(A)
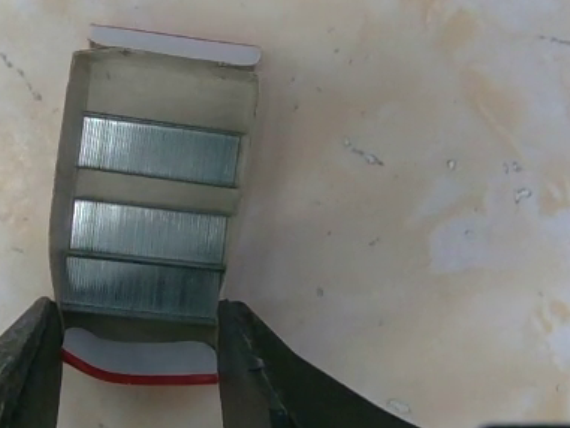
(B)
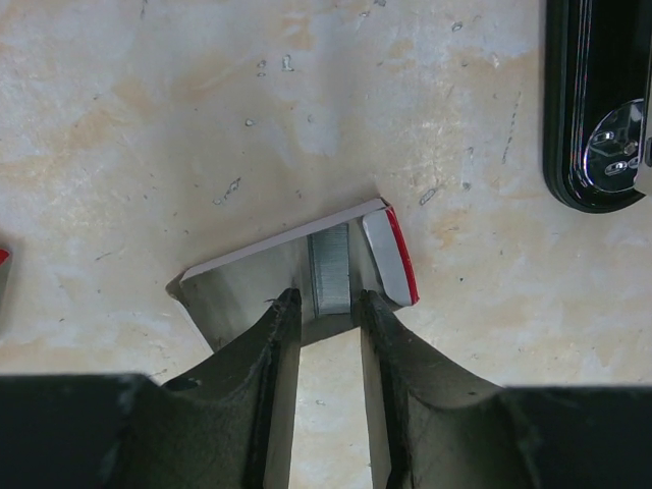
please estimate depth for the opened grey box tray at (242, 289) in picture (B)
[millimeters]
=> 145 mm
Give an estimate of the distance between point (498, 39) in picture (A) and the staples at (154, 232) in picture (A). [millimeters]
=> 93 mm
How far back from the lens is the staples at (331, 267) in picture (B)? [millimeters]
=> 145 mm
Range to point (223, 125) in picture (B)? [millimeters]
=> 123 mm
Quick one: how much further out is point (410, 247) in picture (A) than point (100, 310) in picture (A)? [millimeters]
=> 26 mm
